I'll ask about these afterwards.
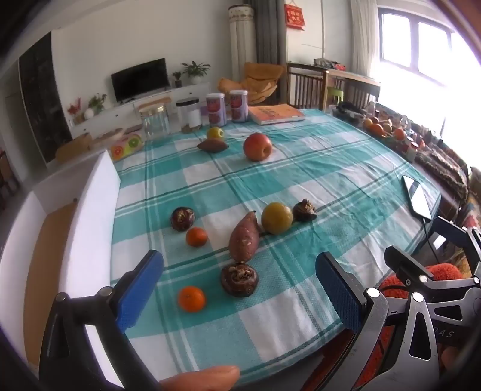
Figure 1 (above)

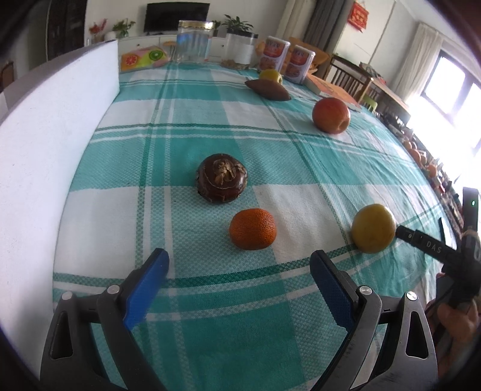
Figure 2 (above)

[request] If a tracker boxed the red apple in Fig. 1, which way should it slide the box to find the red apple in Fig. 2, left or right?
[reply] Right.
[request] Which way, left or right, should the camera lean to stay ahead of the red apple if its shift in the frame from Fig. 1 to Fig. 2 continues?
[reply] Right.
